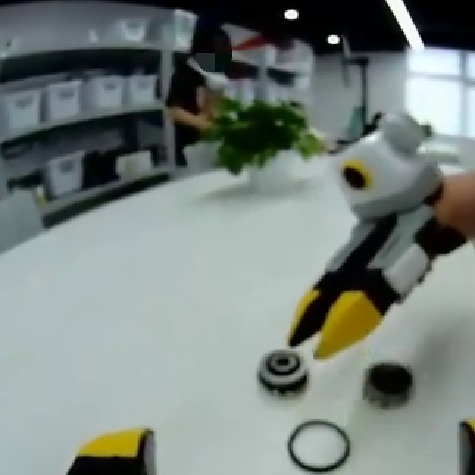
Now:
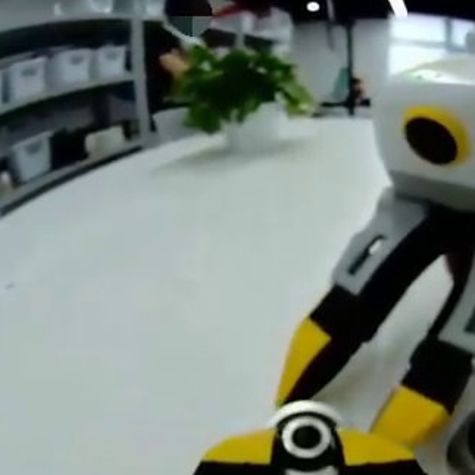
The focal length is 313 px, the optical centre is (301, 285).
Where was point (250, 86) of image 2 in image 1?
[270, 136]
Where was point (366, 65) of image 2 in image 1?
[382, 101]
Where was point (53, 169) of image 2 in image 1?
[85, 188]
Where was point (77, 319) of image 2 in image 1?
[144, 309]
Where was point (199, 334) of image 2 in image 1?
[229, 319]
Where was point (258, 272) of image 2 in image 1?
[268, 286]
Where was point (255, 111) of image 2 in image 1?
[274, 156]
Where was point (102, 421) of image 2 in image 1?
[167, 362]
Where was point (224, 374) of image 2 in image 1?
[243, 339]
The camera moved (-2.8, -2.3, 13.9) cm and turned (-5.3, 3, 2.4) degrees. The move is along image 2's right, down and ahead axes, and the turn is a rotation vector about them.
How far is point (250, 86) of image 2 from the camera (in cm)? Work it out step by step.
In image 1: (270, 136)
Lens distortion: too large to triangulate
Estimated depth ≈ 60.2 cm
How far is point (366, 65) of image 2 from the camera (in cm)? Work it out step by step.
In image 1: (382, 101)
Lens distortion: too large to triangulate
Estimated depth ≈ 386.0 cm
